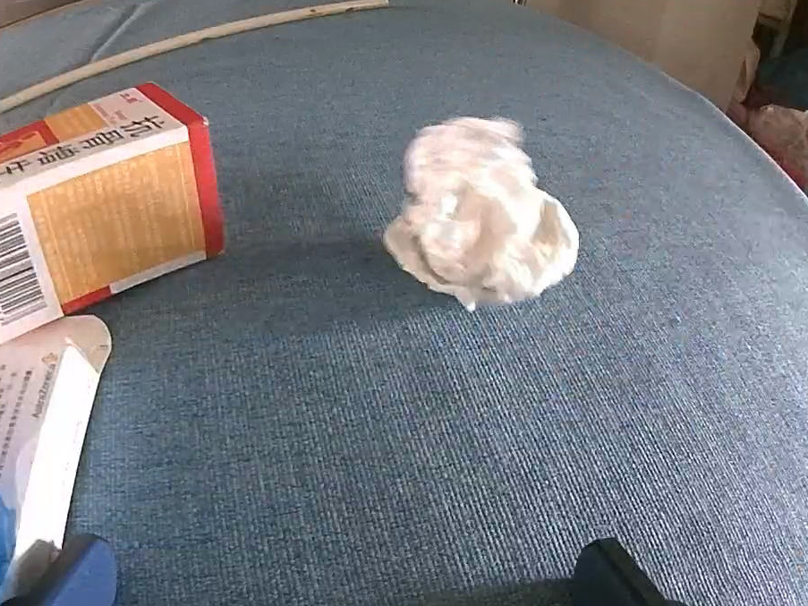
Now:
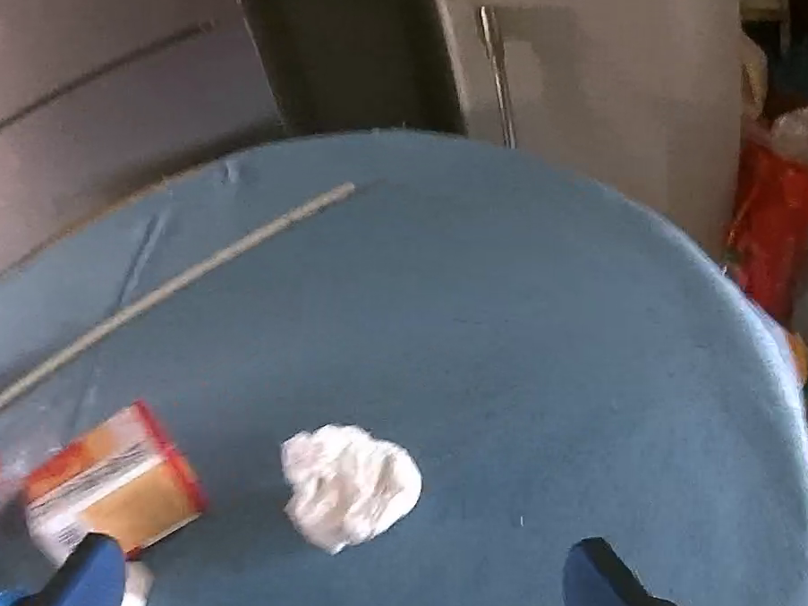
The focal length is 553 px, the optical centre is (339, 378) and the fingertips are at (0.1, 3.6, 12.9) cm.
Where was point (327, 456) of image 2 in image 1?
[478, 166]
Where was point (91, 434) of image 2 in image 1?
[66, 113]
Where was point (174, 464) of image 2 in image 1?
[199, 151]
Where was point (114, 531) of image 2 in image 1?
[71, 253]
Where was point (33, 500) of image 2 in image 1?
out of view
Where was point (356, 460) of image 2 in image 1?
[514, 182]
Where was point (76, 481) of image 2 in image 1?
[34, 156]
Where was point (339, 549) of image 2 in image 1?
[470, 309]
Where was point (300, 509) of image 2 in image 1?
[433, 229]
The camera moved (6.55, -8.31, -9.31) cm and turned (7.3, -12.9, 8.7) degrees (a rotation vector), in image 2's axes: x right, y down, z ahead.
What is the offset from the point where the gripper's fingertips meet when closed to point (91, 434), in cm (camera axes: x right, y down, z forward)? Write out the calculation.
In image 1: (66, 113)
Lens distortion: too large to triangulate
Depth by eye ~ 27.0 cm
Right of the camera ~ -13.1 cm
Down from the camera ~ 2.9 cm
Offset = (right, down, depth) - fingertips = (-13.1, 2.9, 27.0) - (0.1, 3.6, 12.9) = (-13.2, -0.7, 14.1) cm
Would closing now pinch that exact spot? no
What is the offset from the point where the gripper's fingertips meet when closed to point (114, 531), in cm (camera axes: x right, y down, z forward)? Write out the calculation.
In image 1: (71, 253)
Lens distortion: too large to triangulate
Depth by eye ~ 24.8 cm
Right of the camera ~ -11.1 cm
Down from the camera ~ 7.5 cm
Offset = (right, down, depth) - fingertips = (-11.1, 7.5, 24.8) - (0.1, 3.6, 12.9) = (-11.2, 3.9, 11.9) cm
Would closing now pinch that exact spot? no
